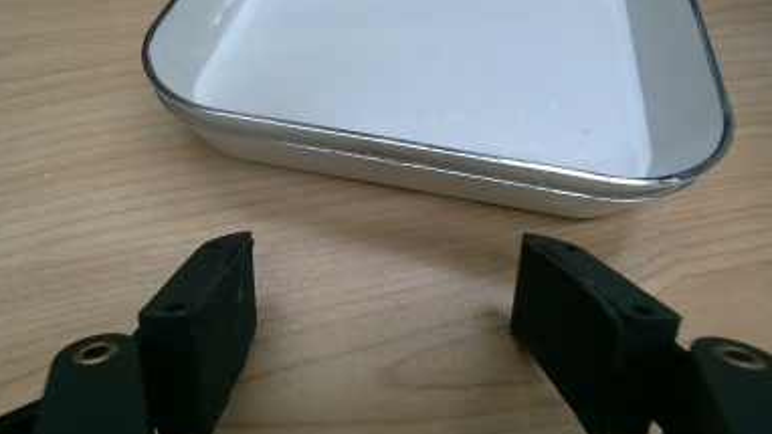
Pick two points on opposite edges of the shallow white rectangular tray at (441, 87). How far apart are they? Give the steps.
True size ≈ 13.9 cm
Edges: (166, 106), (728, 106)
Size in pixels = 728 - 166 = 562 px
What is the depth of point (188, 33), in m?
0.136
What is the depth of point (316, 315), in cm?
10.8
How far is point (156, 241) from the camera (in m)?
0.118
